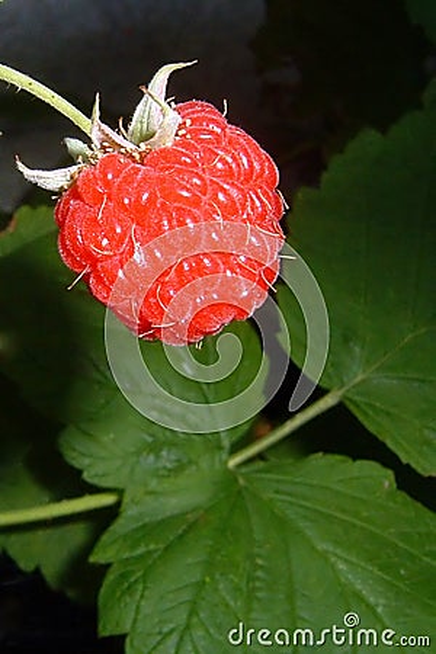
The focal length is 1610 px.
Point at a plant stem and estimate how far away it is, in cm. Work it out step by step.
Position in the image: (285, 429)
Edge pixels: (227, 465), (342, 393)
Span in pixels = √((342 - 227)² + (465 - 393)²) = 136 px
Physical span ≈ 1.6 cm
Depth = focal length × physical span / span in pixels = 1610 × 1.6 / 136 = 18.9 cm
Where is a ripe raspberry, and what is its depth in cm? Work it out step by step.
Position in the image: (175, 221)
Edge pixels: (166, 67), (183, 343)
Span in pixels = √((183 - 166)² + (343 - 67)²) = 277 px
Physical span ≈ 2.3 cm
Depth = focal length × physical span / span in pixels = 1610 × 2.3 / 277 = 13.4 cm
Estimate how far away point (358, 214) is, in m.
0.19
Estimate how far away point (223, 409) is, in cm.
18.8
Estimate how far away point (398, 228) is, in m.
0.19
